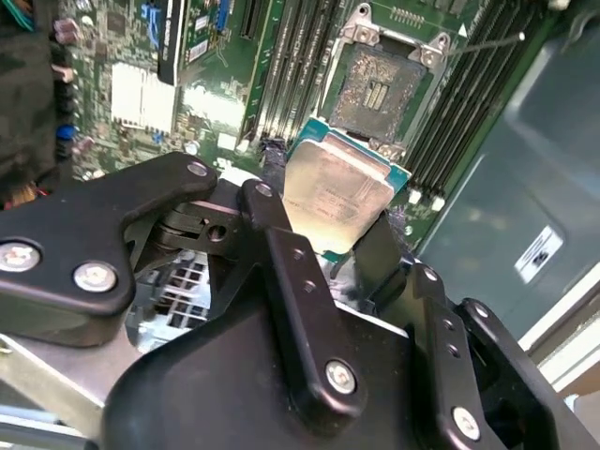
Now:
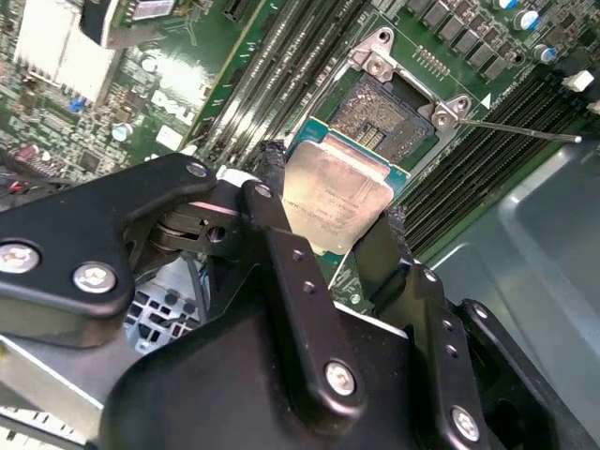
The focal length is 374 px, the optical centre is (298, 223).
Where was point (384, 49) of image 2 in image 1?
[366, 19]
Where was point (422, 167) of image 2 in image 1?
[427, 102]
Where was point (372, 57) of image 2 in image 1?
[359, 29]
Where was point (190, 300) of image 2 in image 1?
hidden
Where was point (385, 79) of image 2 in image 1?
[374, 42]
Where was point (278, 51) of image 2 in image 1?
[288, 49]
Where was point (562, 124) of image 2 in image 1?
[533, 27]
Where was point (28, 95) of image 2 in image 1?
[123, 142]
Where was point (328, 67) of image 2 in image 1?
[328, 49]
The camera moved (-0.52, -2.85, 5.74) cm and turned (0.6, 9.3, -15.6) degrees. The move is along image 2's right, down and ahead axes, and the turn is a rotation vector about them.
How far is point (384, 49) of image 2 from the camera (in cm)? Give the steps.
In image 1: (366, 19)
Lens distortion: small
With the camera's turn undone = (366, 19) rotated by (-0.6, -9.3, 15.6) degrees = (355, 46)
Parallax in x = 355 - 384 = -29 px
Pixels from centre = 355 - 298 = 57 px
Depth = (focal length * move right - pixels from centre * move ahead) / parallax = (374 * (-0.52) - 57 * 5.74) / (-29) = (-194.48 - 327.18) / (-29) = -521.66 / (-29) = 18.0 cm
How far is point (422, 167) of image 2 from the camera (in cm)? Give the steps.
In image 1: (427, 102)
Lens distortion: small
With the camera's turn undone = (427, 102) rotated by (-0.6, -9.3, 15.6) degrees = (388, 141)
Parallax in x = 388 - 422 = -34 px
Pixels from centre = 388 - 298 = 90 px
Depth = (focal length * move right - pixels from centre * move ahead) / parallax = (374 * (-0.52) - 90 * 5.74) / (-34) = (-194.48 - 516.6) / (-34) = -711.08 / (-34) = 20.9 cm
